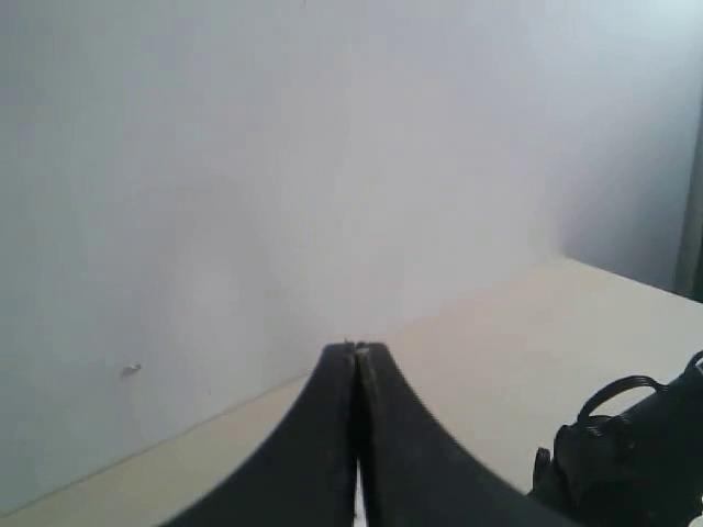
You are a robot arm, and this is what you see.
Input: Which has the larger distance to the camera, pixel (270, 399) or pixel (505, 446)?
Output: Pixel (270, 399)
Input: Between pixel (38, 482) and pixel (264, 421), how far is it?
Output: Roughly 27.6 centimeters
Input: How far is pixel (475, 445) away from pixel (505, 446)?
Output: Roughly 3.7 centimeters
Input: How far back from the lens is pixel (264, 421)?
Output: Roughly 75.7 centimeters
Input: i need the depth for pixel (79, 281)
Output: Roughly 59.9 centimeters
